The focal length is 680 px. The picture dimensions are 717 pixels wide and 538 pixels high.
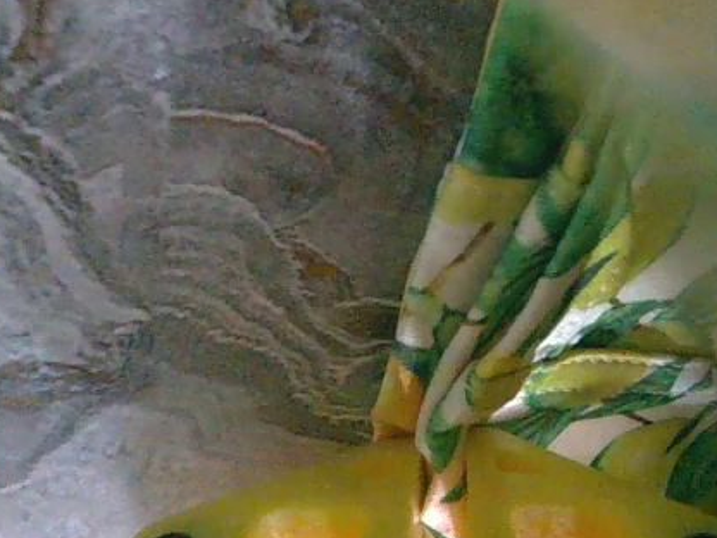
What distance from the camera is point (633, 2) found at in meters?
0.062

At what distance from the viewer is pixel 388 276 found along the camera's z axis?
74 millimetres

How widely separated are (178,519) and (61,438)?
14 millimetres

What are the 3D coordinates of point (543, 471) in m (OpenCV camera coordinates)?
(0.021, 0.023, 0.076)

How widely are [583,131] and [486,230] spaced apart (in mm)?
15

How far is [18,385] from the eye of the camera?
0.066m

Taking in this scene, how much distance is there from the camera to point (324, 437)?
8.6 cm

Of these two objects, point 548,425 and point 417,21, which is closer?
point 417,21

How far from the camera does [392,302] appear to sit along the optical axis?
7.7 cm

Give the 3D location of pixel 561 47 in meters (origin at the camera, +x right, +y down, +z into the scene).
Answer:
(0.020, -0.022, 0.063)

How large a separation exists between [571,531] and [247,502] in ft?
0.112

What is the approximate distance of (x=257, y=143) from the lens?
0.197 feet

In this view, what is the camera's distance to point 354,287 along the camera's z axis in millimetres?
74

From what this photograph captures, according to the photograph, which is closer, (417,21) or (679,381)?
(417,21)

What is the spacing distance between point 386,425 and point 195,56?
52mm

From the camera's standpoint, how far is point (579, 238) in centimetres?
7.6

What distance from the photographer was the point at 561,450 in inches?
3.86

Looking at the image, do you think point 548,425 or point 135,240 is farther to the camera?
point 548,425

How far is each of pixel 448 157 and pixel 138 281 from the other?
0.105 feet

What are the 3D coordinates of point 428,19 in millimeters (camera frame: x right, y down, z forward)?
(6, -22, 58)
